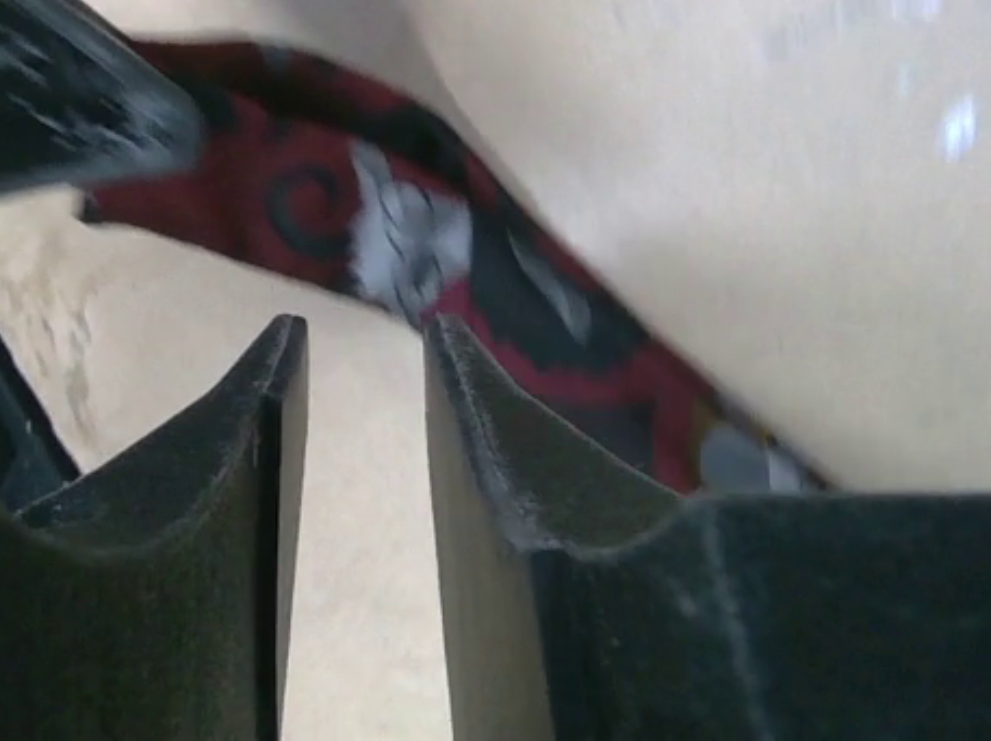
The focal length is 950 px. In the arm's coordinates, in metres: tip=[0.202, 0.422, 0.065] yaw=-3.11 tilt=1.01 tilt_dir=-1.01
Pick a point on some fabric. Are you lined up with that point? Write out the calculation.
Fabric: pixel (335, 193)
Where the gripper would land if it went straight down: (509, 300)
Offset right in the image ≈ -0.027 m
Offset up in the image ≈ 0.021 m
Image right, in the arm's axes = (cos(yaw), sin(yaw)) = (cos(-3.11), sin(-3.11)) = (-1.000, -0.032)
Image up, in the arm's axes = (-sin(yaw), cos(yaw)) = (0.032, -1.000)
Move = offset right × image right + offset up × image up = -0.027 × (-1.000, -0.032) + 0.021 × (0.032, -1.000) = (0.028, -0.020) m
New position = tip + move = (0.202, 0.422) + (0.028, -0.020) = (0.230, 0.402) m
Length of the move = √(0.028² + (-0.020)²) = 0.034 m
Lined up (within 0.02 m)? 0.034 ≥ 0.02, so no
